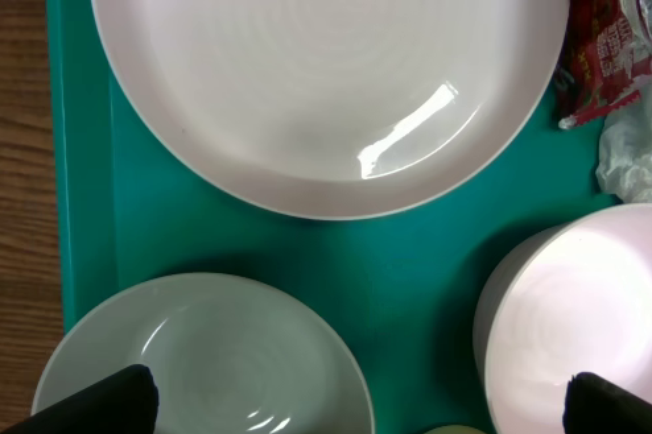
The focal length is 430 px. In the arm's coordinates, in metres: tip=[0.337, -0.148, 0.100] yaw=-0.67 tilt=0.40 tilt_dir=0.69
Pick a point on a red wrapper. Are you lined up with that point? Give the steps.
Red wrapper: pixel (609, 53)
Where the gripper would land: (340, 298)
Offset right in the image ≈ 0.096 m
Offset up in the image ≈ 0.100 m
Image right, in the arm's axes = (cos(yaw), sin(yaw)) = (cos(-0.67), sin(-0.67)) = (0.784, -0.621)
Image up, in the arm's axes = (-sin(yaw), cos(yaw)) = (0.621, 0.784)
Move = offset right · image right + offset up · image up = 0.096 · (0.784, -0.621) + 0.100 · (0.621, 0.784) = (0.137, 0.019) m
Goal = tip + move = (0.337, -0.148) + (0.137, 0.019) = (0.474, -0.129) m
Length of the move = √(0.137² + 0.019²) = 0.138 m
Lined up (within 0.02 m)? 0.138 ≥ 0.02, so no
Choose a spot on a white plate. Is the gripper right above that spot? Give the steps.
White plate: pixel (337, 106)
Where the gripper would land: (340, 298)
Offset right in the image ≈ -0.003 m
Offset up in the image ≈ 0.086 m
Image right, in the arm's axes = (cos(yaw), sin(yaw)) = (cos(-0.67), sin(-0.67)) = (0.784, -0.621)
Image up, in the arm's axes = (-sin(yaw), cos(yaw)) = (0.621, 0.784)
Move = offset right · image right + offset up · image up = -0.003 · (0.784, -0.621) + 0.086 · (0.621, 0.784) = (0.051, 0.069) m
Goal = tip + move = (0.337, -0.148) + (0.051, 0.069) = (0.388, -0.079) m
Length of the move = √(0.051² + 0.069²) = 0.086 m
Lined up (within 0.02 m)? 0.086 ≥ 0.02, so no
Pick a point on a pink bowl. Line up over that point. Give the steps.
Pink bowl: pixel (630, 297)
Where the gripper would land: (340, 298)
Offset right in the image ≈ 0.140 m
Offset up in the image ≈ 0.001 m
Image right, in the arm's axes = (cos(yaw), sin(yaw)) = (cos(-0.67), sin(-0.67)) = (0.784, -0.621)
Image up, in the arm's axes = (-sin(yaw), cos(yaw)) = (0.621, 0.784)
Move = offset right · image right + offset up · image up = 0.140 · (0.784, -0.621) + 0.001 · (0.621, 0.784) = (0.110, -0.086) m
Goal = tip + move = (0.337, -0.148) + (0.110, -0.086) = (0.447, -0.234) m
Length of the move = √(0.110² + (-0.086)²) = 0.140 m
Lined up to begin with (within 0.02 m)? 0.140 ≥ 0.02, so no
